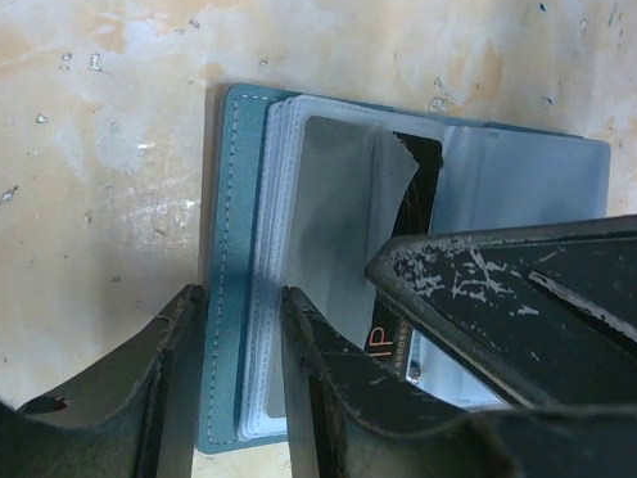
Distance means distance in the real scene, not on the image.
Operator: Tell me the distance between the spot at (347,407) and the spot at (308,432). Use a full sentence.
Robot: Measured in 3D, the distance from the spot at (347,407) to the spot at (308,432) is 1.6 cm.
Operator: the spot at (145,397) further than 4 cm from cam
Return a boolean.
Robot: true
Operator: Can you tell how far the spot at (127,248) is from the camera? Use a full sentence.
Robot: The camera sees the spot at (127,248) at a depth of 13.8 cm.
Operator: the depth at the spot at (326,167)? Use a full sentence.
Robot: The distance between the lens and the spot at (326,167) is 16.0 cm.
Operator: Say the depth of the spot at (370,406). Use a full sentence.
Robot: Along the camera's viewing axis, the spot at (370,406) is 7.5 cm out.
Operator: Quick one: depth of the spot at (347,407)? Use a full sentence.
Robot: Looking through the camera, the spot at (347,407) is about 7.4 cm away.
